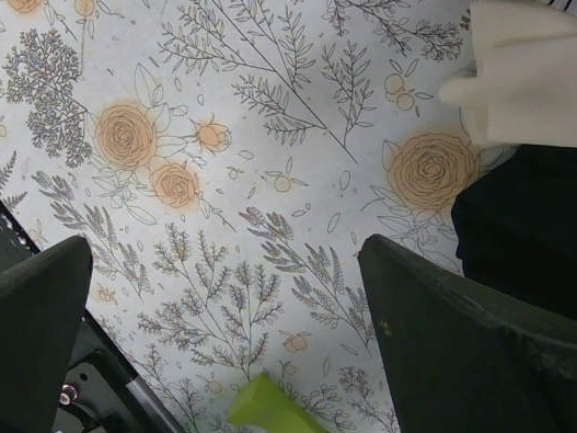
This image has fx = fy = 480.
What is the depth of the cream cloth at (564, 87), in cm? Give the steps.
Actual size ≈ 4.9 cm
Edge pixels: (562, 145), (567, 13)
Size in pixels = √((567 − 562)² + (145 − 13)²) = 132 px
Depth = focal length × actual size ÷ size in pixels = 480 × 4.9 ÷ 132 = 17.8 cm
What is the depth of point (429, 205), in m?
0.242
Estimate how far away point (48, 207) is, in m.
0.315
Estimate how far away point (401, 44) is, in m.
0.226
